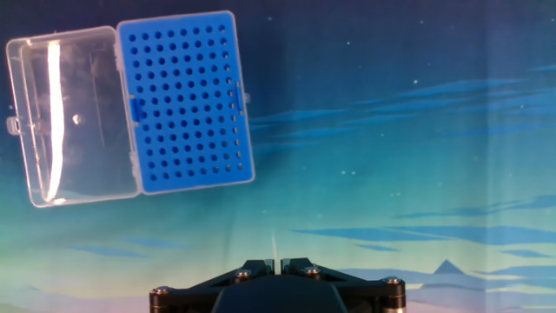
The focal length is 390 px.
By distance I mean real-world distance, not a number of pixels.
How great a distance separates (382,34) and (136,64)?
19.3cm

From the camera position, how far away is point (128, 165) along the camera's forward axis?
1.025 feet

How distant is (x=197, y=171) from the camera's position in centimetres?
28.6

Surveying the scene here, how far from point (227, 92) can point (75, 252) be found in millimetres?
182

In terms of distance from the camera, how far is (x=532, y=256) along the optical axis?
34.0cm

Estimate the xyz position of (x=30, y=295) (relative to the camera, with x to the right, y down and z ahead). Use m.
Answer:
(-0.205, 0.109, 0.321)

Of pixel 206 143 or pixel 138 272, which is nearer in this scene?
pixel 206 143

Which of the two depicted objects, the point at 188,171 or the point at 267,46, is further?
the point at 267,46

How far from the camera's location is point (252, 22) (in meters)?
0.314

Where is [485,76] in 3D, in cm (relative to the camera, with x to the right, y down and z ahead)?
(16.8, -7.0, 32.5)

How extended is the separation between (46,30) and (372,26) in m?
0.257

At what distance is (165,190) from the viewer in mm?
287

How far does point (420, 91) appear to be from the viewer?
325 millimetres

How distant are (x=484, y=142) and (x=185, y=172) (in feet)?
0.803

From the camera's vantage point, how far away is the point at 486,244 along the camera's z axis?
0.334 metres

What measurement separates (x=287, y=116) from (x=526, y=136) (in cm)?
20.3

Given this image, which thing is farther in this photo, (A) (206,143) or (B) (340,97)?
(B) (340,97)

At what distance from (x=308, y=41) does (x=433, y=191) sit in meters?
0.163

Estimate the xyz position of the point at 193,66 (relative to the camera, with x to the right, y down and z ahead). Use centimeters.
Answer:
(-6.3, -6.8, 28.0)

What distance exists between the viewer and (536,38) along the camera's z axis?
0.326m

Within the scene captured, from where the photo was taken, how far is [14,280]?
31.9cm
